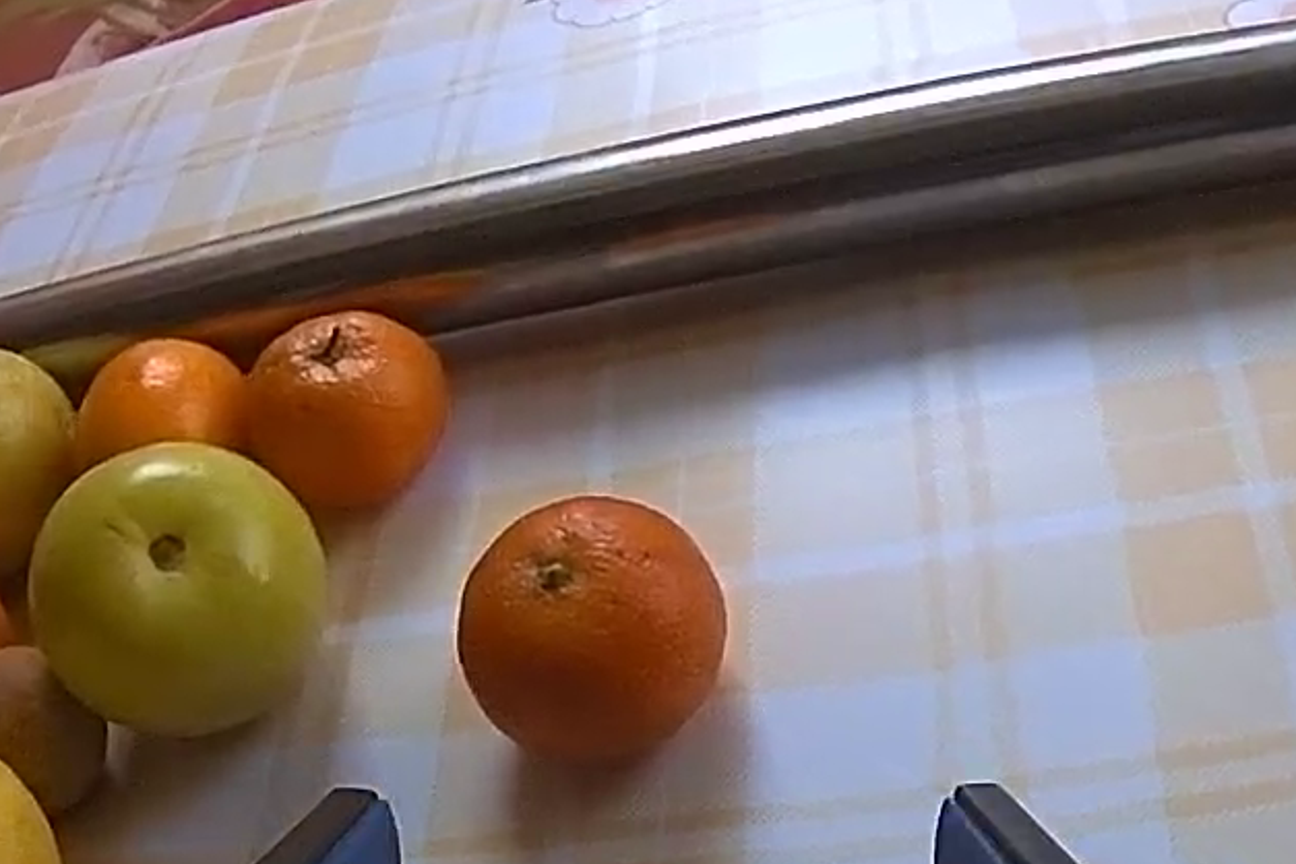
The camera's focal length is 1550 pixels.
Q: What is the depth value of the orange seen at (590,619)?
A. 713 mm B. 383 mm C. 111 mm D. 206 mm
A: D.
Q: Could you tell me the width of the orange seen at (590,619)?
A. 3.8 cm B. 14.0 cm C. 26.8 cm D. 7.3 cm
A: A.
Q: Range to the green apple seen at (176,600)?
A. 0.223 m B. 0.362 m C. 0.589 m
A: A.
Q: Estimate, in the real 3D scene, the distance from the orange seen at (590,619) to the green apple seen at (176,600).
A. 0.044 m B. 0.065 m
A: B.
